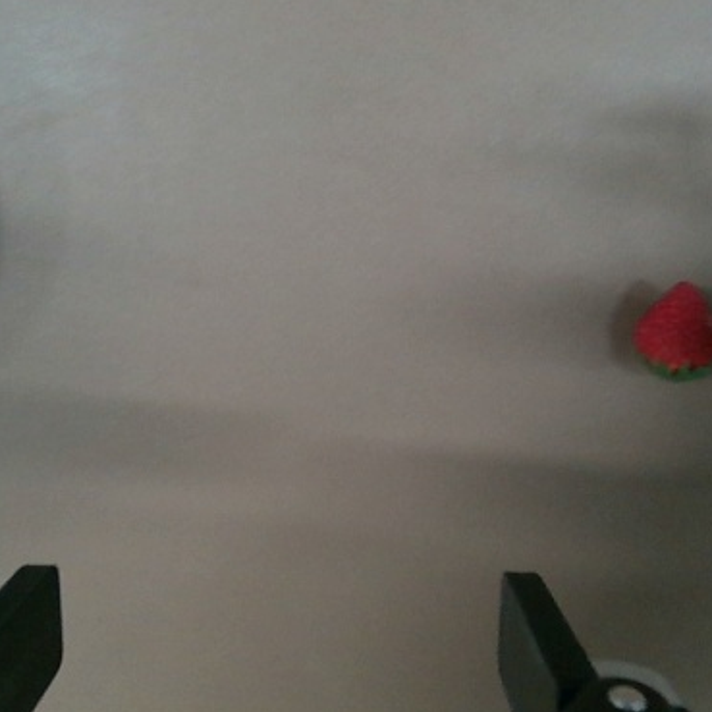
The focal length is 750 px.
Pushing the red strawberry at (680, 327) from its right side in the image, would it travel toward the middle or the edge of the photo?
the middle
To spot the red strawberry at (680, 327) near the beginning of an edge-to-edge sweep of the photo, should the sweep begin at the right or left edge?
right
